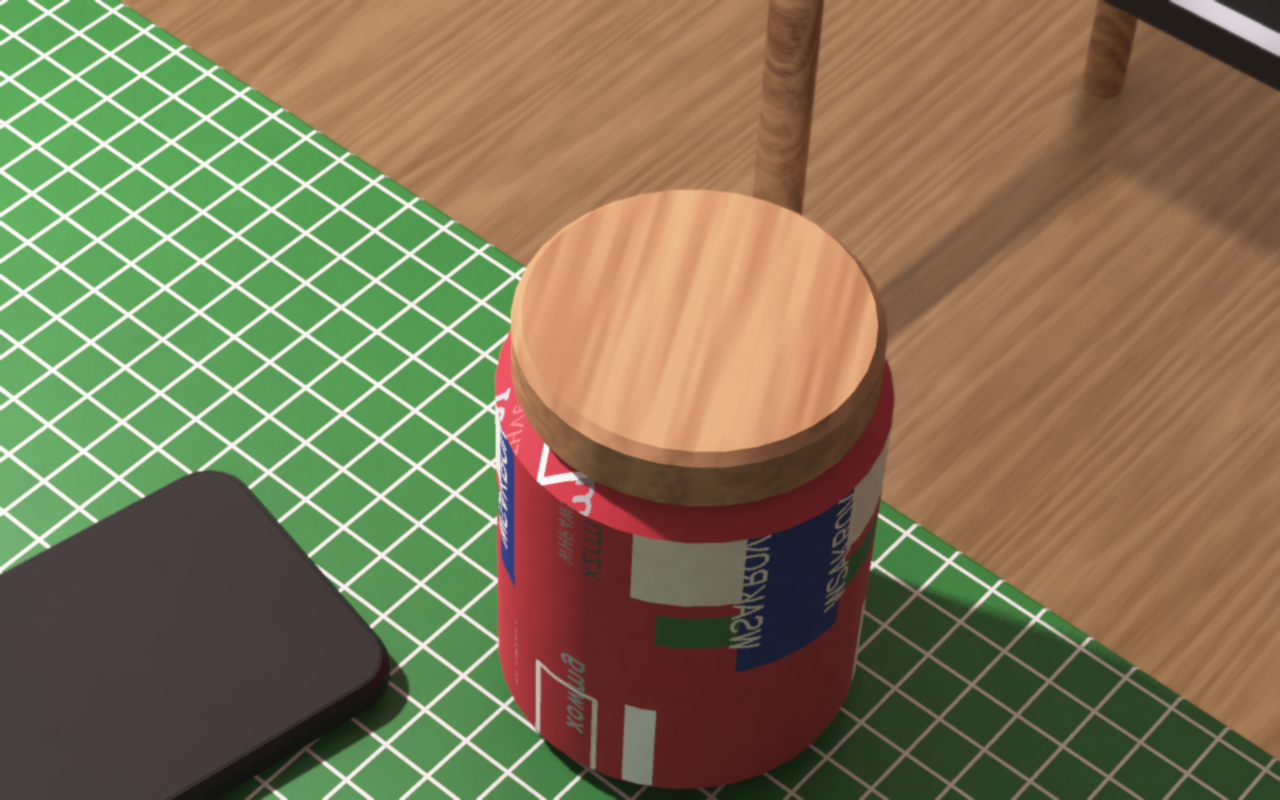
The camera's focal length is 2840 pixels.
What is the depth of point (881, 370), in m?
0.524
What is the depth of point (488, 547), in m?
0.626
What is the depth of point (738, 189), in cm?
181.3
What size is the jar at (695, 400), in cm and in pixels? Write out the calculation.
Physical span ≈ 12.3 cm
Endpoints: (695, 190), (695, 787)
Span in pixels = 787 − 190 = 597 px
